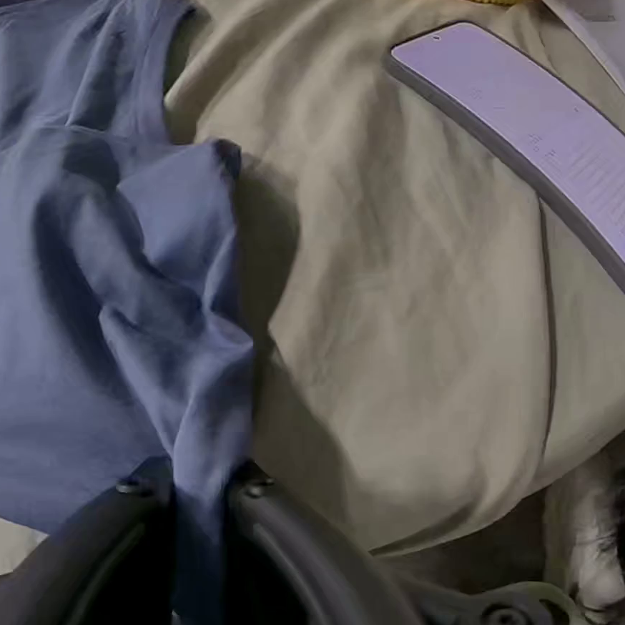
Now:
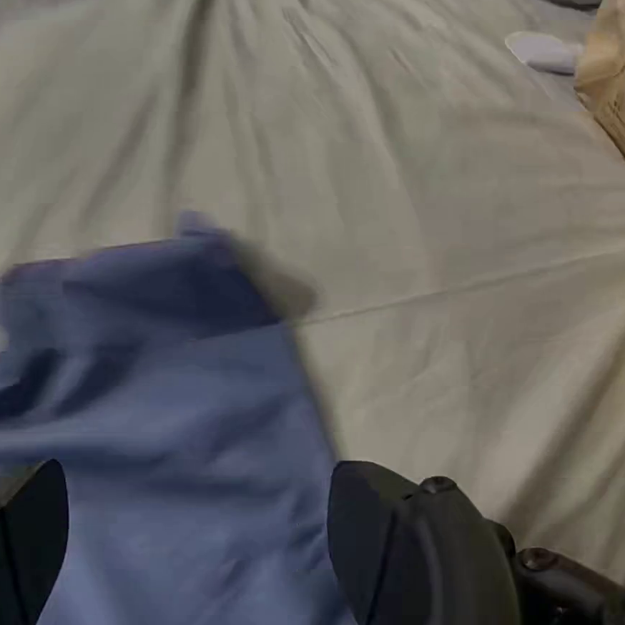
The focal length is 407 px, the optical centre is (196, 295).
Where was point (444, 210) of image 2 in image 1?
out of view
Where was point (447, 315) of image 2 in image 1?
out of view
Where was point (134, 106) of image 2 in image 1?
out of view
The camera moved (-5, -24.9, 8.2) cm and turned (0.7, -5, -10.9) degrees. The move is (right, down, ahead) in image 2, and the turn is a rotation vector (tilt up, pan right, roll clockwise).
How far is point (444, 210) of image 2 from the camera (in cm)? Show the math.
Match in image 1: out of view, so can't triangulate
Estimated depth: about 20.3 cm
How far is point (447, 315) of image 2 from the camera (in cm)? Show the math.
Match in image 1: out of view, so can't triangulate
Estimated depth: about 17.6 cm
